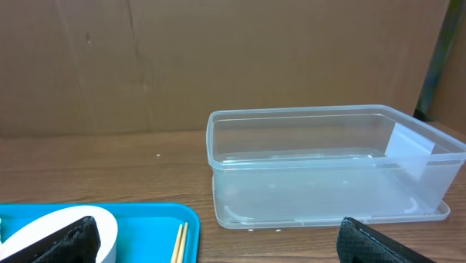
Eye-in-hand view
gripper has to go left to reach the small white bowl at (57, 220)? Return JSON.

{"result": true}

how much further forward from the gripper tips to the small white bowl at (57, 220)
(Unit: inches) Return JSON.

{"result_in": 6.1}

